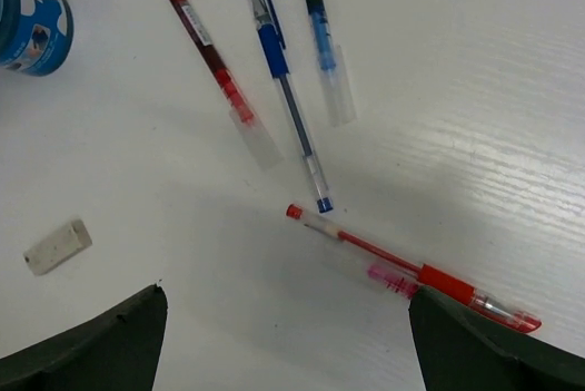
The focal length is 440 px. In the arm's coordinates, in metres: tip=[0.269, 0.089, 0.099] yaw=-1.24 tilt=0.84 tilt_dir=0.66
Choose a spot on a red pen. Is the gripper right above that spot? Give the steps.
Red pen: at (405, 275)
Spot straight below the gripper: (355, 255)
Error right in the image ≈ 0.029 m
Error up in the image ≈ -0.010 m
Image right, in the arm's axes = (cos(yaw), sin(yaw)) = (cos(-1.24), sin(-1.24)) = (0.325, -0.946)
Image up, in the arm's axes = (-sin(yaw), cos(yaw)) = (0.946, 0.325)
Move = error right · image right + error up · image up = 0.029 · (0.325, -0.946) + (-0.010) · (0.946, 0.325) = (0.000, -0.031) m
New position = tip + move = (0.269, 0.089) + (0.000, -0.031) = (0.269, 0.058) m
Distance to move = √(0.000² + (-0.031)²) = 0.031 m
Lined up (within 0.02 m)? 0.031 ≥ 0.02, so no
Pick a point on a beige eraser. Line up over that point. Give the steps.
Beige eraser: at (69, 240)
Spot straight below the gripper: (355, 255)
Error right in the image ≈ -0.202 m
Error up in the image ≈ 0.005 m
Image right, in the arm's axes = (cos(yaw), sin(yaw)) = (cos(-1.24), sin(-1.24)) = (0.325, -0.946)
Image up, in the arm's axes = (-sin(yaw), cos(yaw)) = (0.946, 0.325)
Move = error right · image right + error up · image up = -0.202 · (0.325, -0.946) + 0.005 · (0.946, 0.325) = (-0.061, 0.193) m
New position = tip + move = (0.269, 0.089) + (-0.061, 0.193) = (0.208, 0.282) m
Distance to move = √((-0.061)² + 0.193²) = 0.202 m
Lined up already (within 0.02 m)? 0.202 ≥ 0.02, so no
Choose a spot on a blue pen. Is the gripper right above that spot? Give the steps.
Blue pen: at (271, 39)
Spot straight below the gripper: (355, 255)
Error right in the image ≈ -0.046 m
Error up in the image ≈ 0.125 m
Image right, in the arm's axes = (cos(yaw), sin(yaw)) = (cos(-1.24), sin(-1.24)) = (0.325, -0.946)
Image up, in the arm's axes = (-sin(yaw), cos(yaw)) = (0.946, 0.325)
Move = error right · image right + error up · image up = -0.046 · (0.325, -0.946) + 0.125 · (0.946, 0.325) = (0.103, 0.084) m
New position = tip + move = (0.269, 0.089) + (0.103, 0.084) = (0.372, 0.173) m
Distance to move = √(0.103² + 0.084²) = 0.133 m
Lined up (within 0.02 m)? 0.133 ≥ 0.02, so no
